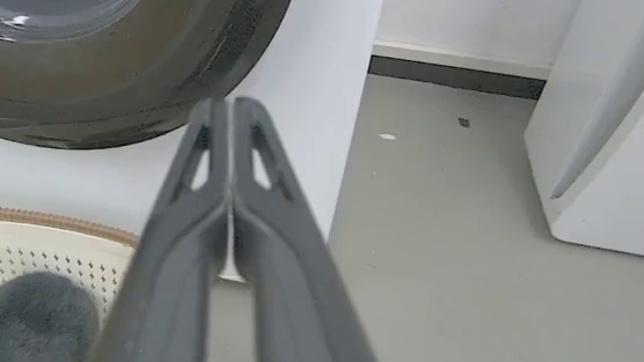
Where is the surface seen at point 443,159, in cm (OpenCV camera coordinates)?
(18.5, -3.8, 93.7)

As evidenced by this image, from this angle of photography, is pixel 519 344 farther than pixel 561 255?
No

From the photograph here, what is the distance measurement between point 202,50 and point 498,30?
694mm

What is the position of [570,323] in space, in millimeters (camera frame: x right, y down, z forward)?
(285, 161, 758)

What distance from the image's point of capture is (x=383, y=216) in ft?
2.748

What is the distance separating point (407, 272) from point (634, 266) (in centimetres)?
30.0

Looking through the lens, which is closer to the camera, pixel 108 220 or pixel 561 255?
pixel 108 220

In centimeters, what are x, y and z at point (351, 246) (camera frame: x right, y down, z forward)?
(3.6, 8.3, 78.8)

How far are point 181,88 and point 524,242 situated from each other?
57.0 cm

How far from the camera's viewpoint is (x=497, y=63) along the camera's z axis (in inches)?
40.11

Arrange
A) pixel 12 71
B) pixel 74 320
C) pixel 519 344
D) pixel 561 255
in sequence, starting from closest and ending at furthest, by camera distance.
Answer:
pixel 12 71 → pixel 74 320 → pixel 519 344 → pixel 561 255

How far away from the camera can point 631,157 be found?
2.319ft

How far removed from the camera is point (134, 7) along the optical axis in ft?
1.393

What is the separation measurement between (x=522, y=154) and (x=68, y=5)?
2.431 feet

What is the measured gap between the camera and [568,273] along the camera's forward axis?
2.660 feet

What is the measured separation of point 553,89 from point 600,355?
0.348m

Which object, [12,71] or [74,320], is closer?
[12,71]

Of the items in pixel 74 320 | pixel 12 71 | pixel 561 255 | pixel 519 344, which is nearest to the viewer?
pixel 12 71

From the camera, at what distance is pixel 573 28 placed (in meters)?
0.792

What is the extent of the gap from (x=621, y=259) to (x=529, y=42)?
36.1 centimetres

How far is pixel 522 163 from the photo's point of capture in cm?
95.3

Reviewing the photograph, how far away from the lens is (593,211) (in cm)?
78.5

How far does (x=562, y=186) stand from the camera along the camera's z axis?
2.669 ft
